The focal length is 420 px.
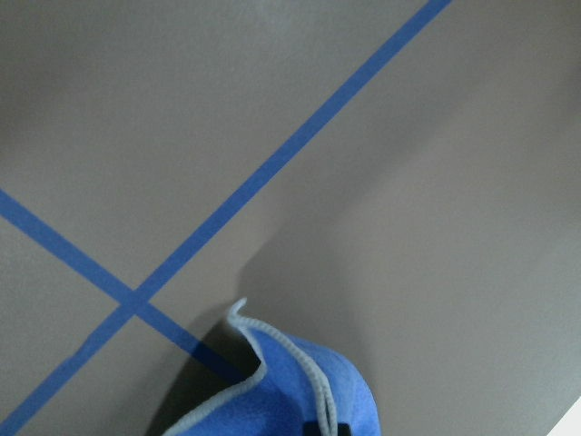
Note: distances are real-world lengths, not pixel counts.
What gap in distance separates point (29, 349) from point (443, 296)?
258 mm

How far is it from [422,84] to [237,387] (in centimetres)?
19.9

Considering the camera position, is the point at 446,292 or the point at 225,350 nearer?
the point at 225,350

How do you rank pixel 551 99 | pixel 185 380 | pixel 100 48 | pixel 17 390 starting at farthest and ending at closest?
pixel 551 99 → pixel 185 380 → pixel 17 390 → pixel 100 48

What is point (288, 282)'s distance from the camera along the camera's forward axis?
251 mm

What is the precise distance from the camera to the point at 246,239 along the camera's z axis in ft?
0.763

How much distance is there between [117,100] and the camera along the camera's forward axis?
0.190 metres

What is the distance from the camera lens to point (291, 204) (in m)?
0.237

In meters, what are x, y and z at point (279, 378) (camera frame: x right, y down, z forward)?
(-0.005, 0.077, 0.200)

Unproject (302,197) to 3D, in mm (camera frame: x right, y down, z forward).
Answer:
(7, -11, 238)

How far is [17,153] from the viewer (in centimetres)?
18.1

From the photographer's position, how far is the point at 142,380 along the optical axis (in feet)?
0.773

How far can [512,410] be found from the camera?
14.78 inches

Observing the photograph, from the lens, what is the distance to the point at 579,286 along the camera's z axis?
1.175 feet

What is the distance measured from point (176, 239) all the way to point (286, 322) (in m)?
0.088

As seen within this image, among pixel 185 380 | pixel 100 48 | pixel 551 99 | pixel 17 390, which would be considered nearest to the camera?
pixel 100 48

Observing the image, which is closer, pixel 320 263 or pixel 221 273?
pixel 221 273

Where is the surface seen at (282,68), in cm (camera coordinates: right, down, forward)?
(-0.4, -7.5, 21.2)

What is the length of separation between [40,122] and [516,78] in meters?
0.273

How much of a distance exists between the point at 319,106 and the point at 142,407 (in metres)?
0.197

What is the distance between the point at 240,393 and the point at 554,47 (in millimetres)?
288

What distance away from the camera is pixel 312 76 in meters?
0.219

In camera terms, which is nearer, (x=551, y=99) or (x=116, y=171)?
(x=116, y=171)
